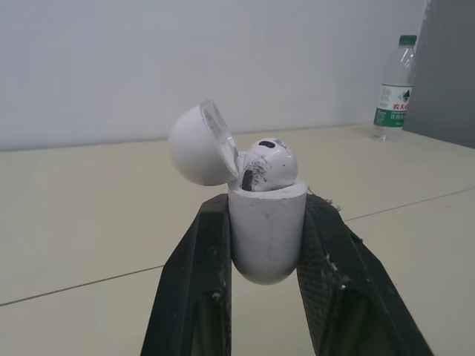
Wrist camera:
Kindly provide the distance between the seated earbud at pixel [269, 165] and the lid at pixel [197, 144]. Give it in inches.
0.7

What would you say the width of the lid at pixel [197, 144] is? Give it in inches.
0.7

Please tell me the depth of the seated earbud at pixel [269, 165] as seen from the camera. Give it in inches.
2.9

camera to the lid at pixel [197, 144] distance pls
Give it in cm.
6.7

